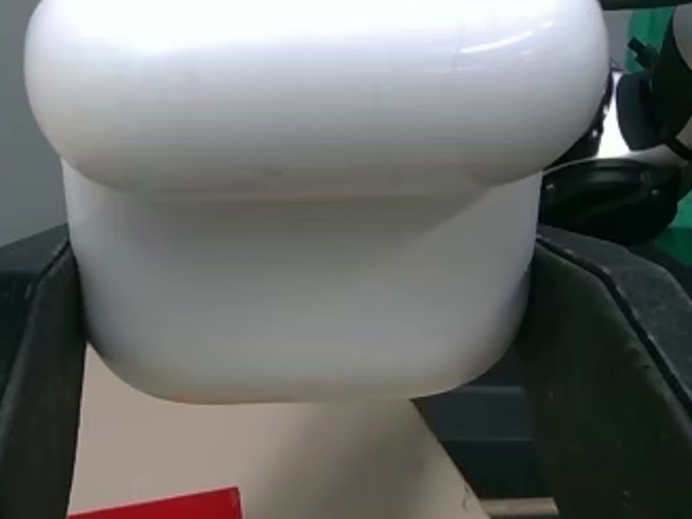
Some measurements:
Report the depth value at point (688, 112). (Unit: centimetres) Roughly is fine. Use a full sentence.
The camera is separated from point (688, 112) by 36 centimetres.
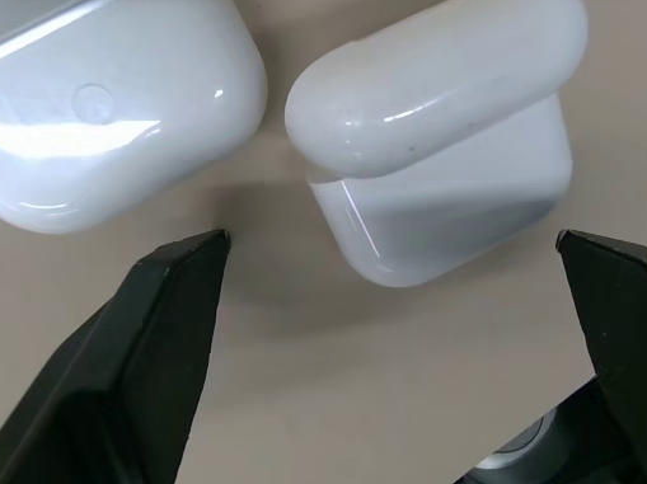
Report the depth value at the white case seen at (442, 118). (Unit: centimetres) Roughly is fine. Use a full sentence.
The camera is separated from the white case seen at (442, 118) by 8 centimetres.
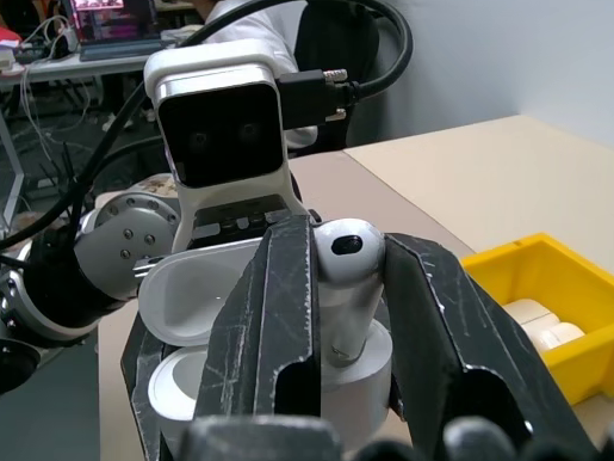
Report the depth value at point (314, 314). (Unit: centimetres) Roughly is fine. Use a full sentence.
The camera is separated from point (314, 314) by 7 centimetres.
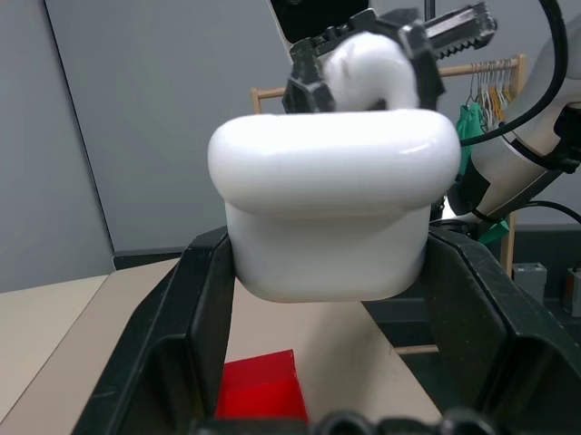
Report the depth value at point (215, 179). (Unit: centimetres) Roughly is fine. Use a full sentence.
The camera is separated from point (215, 179) by 7 centimetres.
